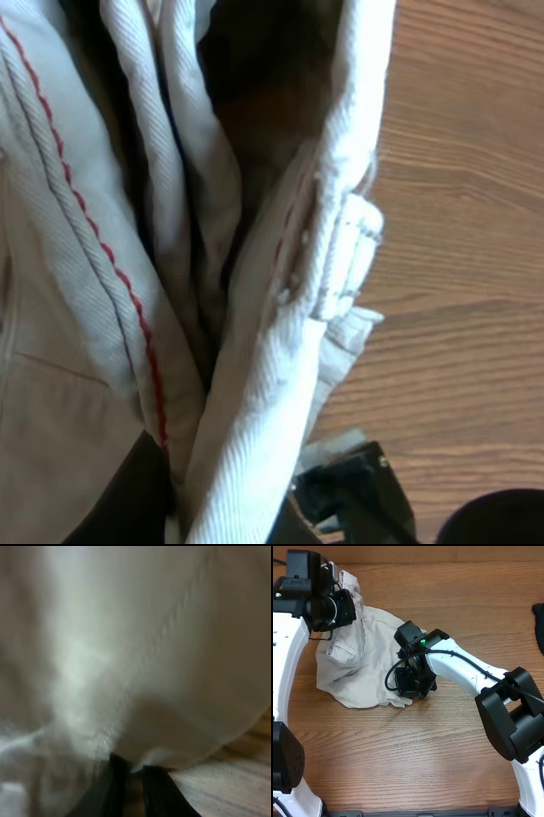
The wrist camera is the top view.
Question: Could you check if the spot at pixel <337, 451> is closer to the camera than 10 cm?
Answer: no

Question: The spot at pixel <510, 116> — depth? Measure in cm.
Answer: Estimated at 45.6 cm.

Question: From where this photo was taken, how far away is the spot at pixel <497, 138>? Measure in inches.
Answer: I'd say 17.6 in.

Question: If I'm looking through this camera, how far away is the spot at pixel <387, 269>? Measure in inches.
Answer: It's 15.0 in away.

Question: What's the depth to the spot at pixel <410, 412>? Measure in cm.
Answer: I'd say 38.9 cm.

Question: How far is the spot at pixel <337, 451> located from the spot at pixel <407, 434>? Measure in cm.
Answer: Roughly 15.7 cm.

